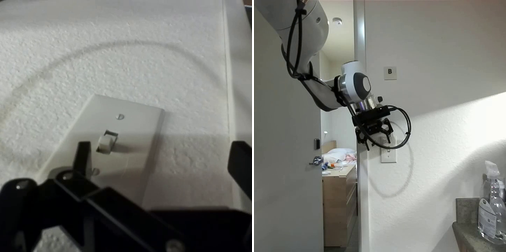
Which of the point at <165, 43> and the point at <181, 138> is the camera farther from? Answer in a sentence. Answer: I think the point at <165, 43>.
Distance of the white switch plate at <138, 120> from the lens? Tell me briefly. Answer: Somewhere near 0.213m.
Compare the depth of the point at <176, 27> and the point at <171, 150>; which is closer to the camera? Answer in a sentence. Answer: The closer one is the point at <171, 150>.
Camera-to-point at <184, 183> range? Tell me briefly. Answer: 0.173m, roughly.
